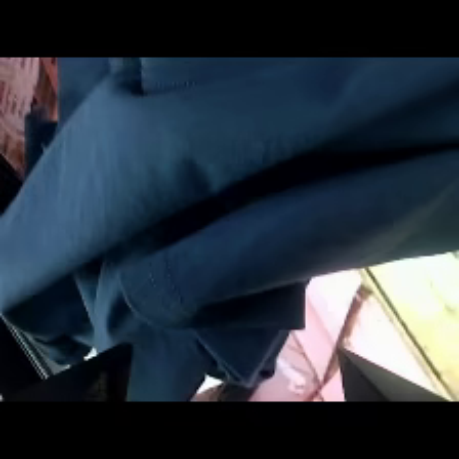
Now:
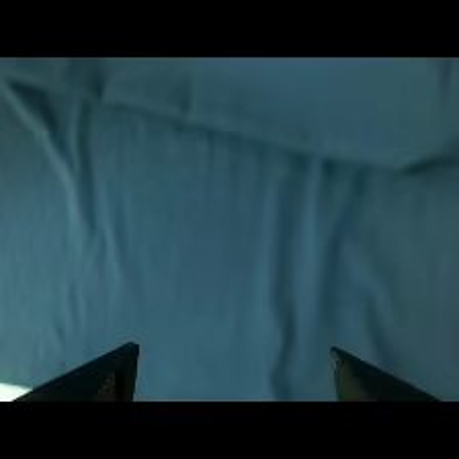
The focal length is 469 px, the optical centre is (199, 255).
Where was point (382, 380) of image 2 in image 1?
on the gripper
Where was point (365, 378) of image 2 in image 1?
on the gripper
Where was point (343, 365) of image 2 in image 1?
on the gripper
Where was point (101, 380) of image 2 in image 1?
on the gripper
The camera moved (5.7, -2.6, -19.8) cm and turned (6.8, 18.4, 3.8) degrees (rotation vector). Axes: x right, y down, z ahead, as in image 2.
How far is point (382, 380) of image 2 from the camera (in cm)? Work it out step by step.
In image 1: it moves with the camera, so can't triangulate
Depth ≈ 13.0 cm
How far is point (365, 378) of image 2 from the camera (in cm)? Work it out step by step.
In image 1: it moves with the camera, so can't triangulate
Depth ≈ 13.2 cm
